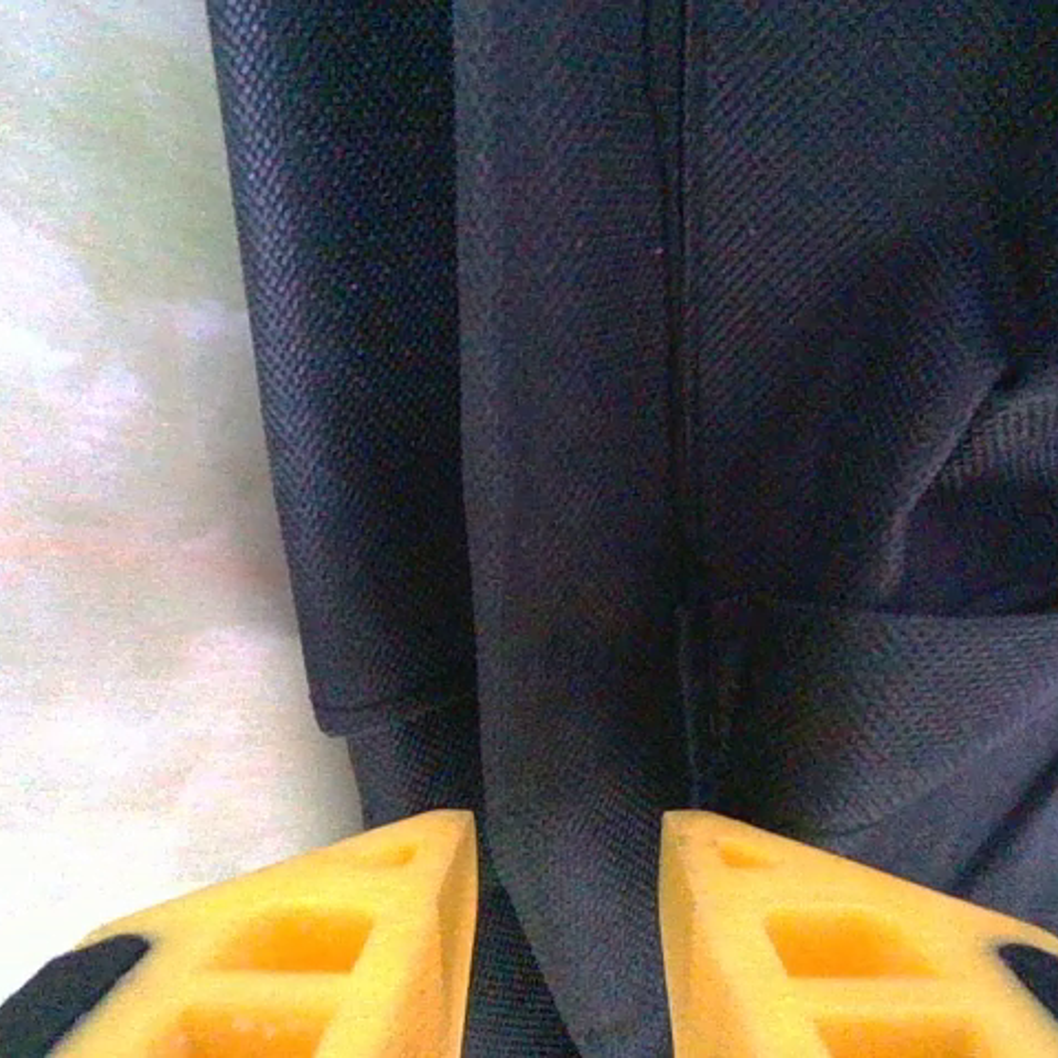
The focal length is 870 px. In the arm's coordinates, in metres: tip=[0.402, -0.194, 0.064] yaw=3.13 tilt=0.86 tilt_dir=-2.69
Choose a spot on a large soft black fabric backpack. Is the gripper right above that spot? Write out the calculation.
Large soft black fabric backpack: pixel (761, 380)
Where the gripper would land: (554, 792)
Gap right in the image ≈ 0.025 m
Gap up in the image ≈ 0.046 m
Image right, in the arm's axes = (cos(yaw), sin(yaw)) = (cos(3.13), sin(3.13)) = (-1.000, 0.012)
Image up, in the arm's axes = (-sin(yaw), cos(yaw)) = (-0.012, -1.000)
Move = gap right * image right + gap up * image up = 0.025 * (-1.000, 0.012) + 0.046 * (-0.012, -1.000) = (-0.026, -0.046) m
Target = tip + move = (0.402, -0.194) + (-0.026, -0.046) = (0.376, -0.240) m
Distance to move = sqrt((-0.026)^2 + (-0.046)^2) = 0.053 m
Lined up (within 0.02 m)? 0.053 >= 0.02, so no
